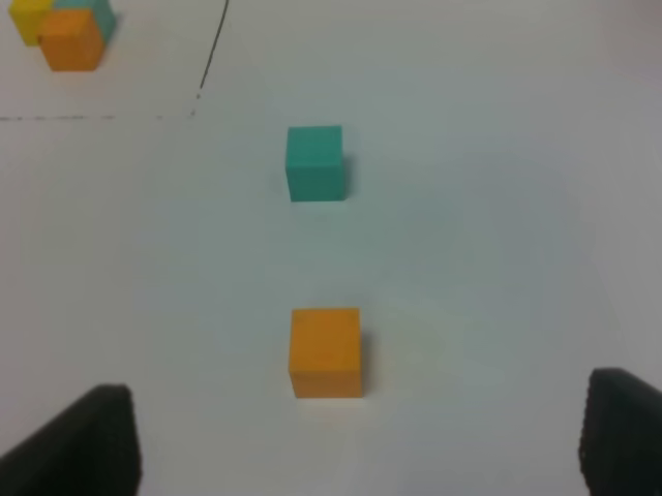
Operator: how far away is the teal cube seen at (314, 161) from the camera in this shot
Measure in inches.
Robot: 17.4 inches.
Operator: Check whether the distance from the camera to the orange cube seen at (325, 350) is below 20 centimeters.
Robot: Nope.
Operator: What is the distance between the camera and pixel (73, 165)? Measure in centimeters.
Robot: 51.1 centimeters.
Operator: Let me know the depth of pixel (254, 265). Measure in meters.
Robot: 0.437 meters.
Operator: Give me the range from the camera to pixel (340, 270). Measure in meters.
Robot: 0.431 meters.
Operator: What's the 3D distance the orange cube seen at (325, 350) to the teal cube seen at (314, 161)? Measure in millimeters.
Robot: 152 millimeters.
